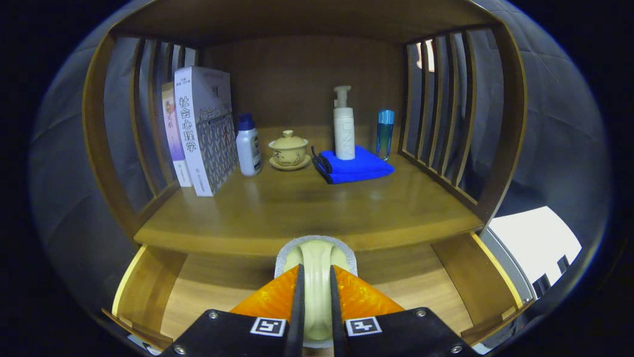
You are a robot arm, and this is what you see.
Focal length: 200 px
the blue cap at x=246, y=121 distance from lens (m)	0.34
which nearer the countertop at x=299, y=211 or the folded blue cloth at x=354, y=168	countertop
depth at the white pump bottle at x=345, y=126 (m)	0.40
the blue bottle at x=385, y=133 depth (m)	0.40
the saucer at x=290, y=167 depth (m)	0.40
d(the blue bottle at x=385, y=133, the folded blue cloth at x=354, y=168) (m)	0.12
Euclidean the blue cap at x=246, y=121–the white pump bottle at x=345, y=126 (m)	0.20
